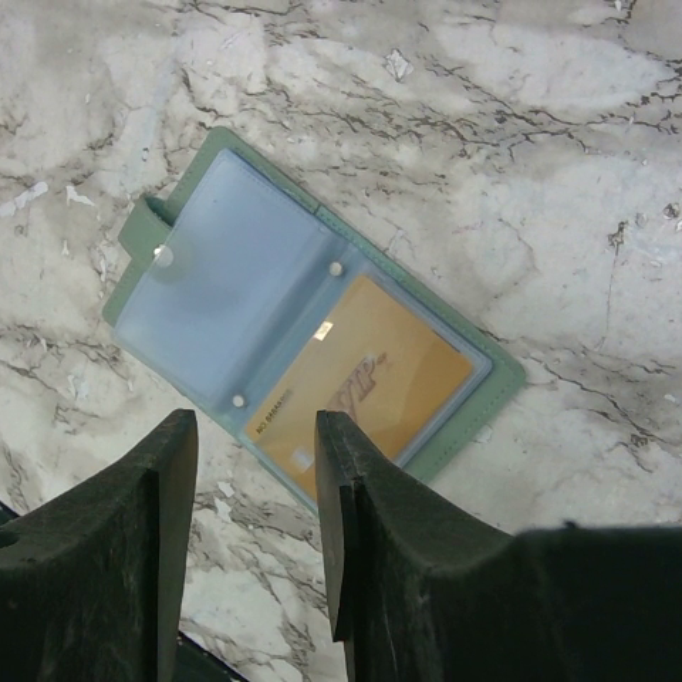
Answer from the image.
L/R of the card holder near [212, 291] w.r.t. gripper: left
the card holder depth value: 24.9 cm
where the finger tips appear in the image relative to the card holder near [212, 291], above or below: below
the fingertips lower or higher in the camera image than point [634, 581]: higher
